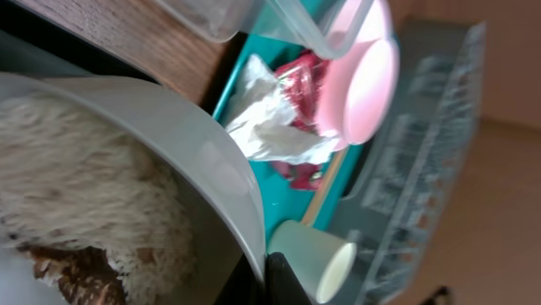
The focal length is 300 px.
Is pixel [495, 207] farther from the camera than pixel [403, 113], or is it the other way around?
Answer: pixel [495, 207]
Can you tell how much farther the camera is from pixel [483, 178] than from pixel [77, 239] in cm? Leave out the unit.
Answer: 88.1
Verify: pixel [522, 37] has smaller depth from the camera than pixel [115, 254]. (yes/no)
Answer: no
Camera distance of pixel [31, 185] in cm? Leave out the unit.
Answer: 8.8
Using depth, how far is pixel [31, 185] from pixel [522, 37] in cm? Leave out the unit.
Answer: 79.4
